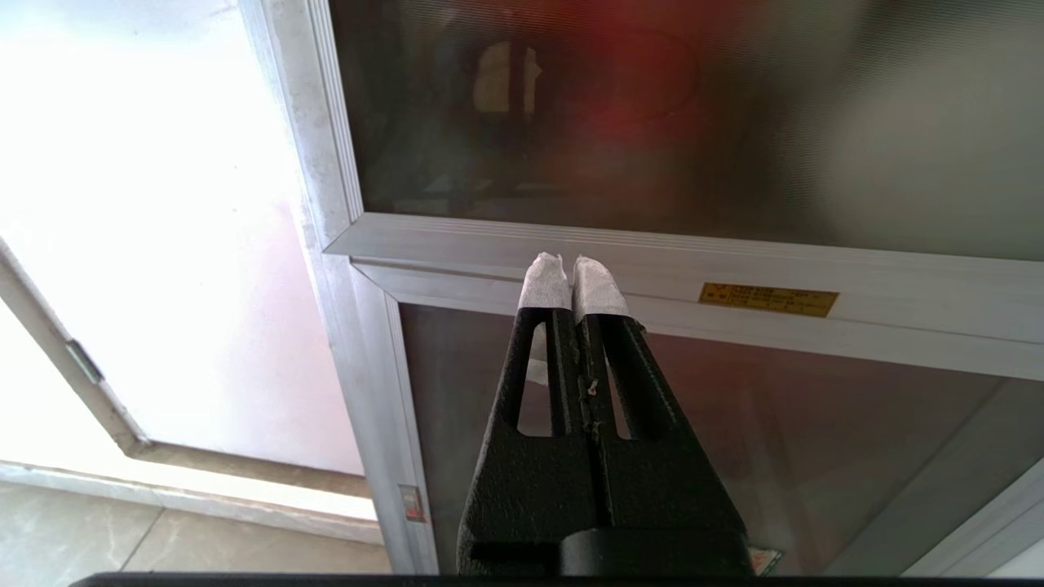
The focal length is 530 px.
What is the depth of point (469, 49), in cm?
29.1
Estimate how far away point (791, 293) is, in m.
0.34
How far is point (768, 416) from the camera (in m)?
0.42
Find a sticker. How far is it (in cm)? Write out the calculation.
Location: (785, 300)
Opposite edges: (701, 294), (832, 304)
Size in pixels = √((832 - 701)² + (304 - 294)²) = 131 px
Physical size ≈ 8.5 cm
Depth = focal length · physical size / size in pixels = 530 · 8.5 / 131 = 34.4 cm
